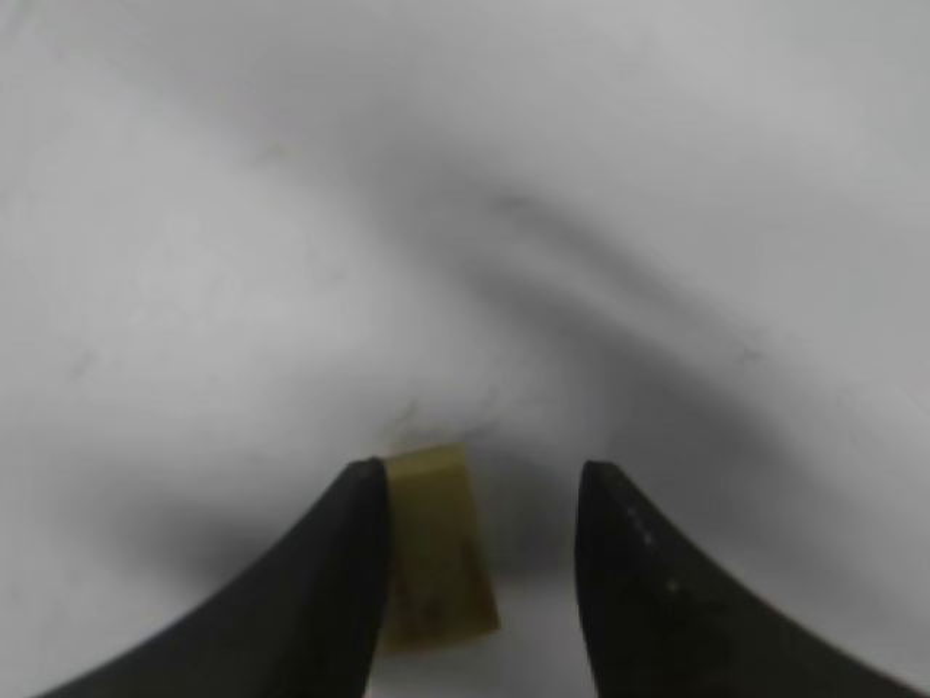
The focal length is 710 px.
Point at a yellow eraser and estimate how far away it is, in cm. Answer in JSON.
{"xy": [435, 544], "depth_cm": 12.4}
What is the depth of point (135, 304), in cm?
12.9
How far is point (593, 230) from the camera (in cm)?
13.4
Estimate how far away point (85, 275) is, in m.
0.128
